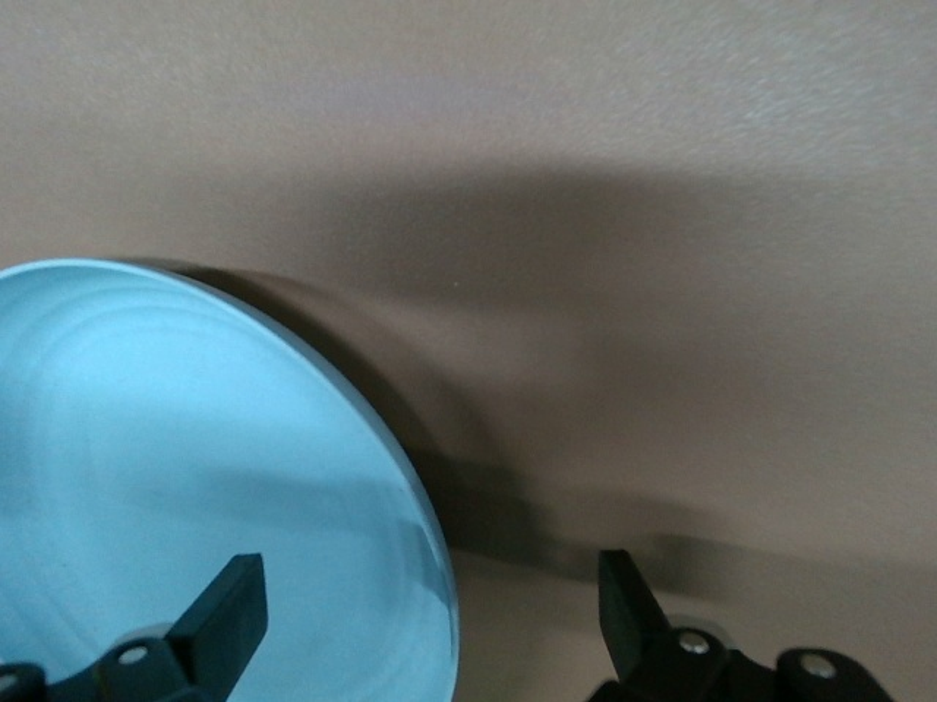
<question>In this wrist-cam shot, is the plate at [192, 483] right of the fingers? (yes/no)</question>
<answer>No.</answer>
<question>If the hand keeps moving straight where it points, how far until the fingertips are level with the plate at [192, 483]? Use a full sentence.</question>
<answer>The approach-axis offset between the TCP and the plate at [192, 483] is 3 centimeters.</answer>
